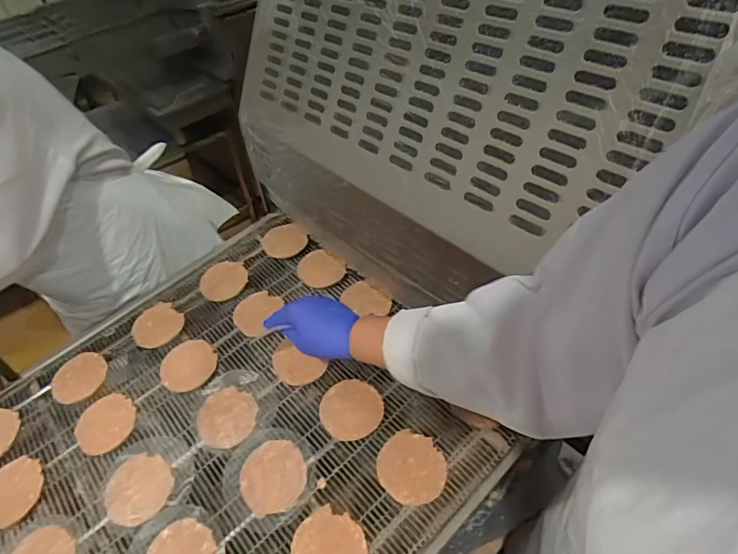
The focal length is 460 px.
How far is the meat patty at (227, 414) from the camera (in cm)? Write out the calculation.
Opposite edges: (196, 416), (257, 416)
Real span ≈ 8.6 cm
Span in the image = 257 - 196 = 61 px
Distance from the camera = focal length · real span / span in the image = 460 · 8.6 / 61 = 64.9 cm
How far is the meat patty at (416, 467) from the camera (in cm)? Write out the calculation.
Opposite edges: (408, 429), (408, 506)
Real span ≈ 9.7 cm
Span in the image = 506 - 429 = 77 px
Distance from the camera = focal length · real span / span in the image = 460 · 9.7 / 77 = 57.9 cm
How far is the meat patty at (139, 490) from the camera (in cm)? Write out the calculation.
Opposite edges: (139, 453), (139, 525)
Real span ≈ 9.3 cm
Span in the image = 525 - 453 = 72 px
Distance from the camera = focal length · real span / span in the image = 460 · 9.3 / 72 = 59.4 cm
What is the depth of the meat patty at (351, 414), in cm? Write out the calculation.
Opposite edges: (319, 410), (384, 410)
Real span ≈ 9.0 cm
Span in the image = 384 - 319 = 65 px
Distance from the camera = focal length · real span / span in the image = 460 · 9.0 / 65 = 63.7 cm
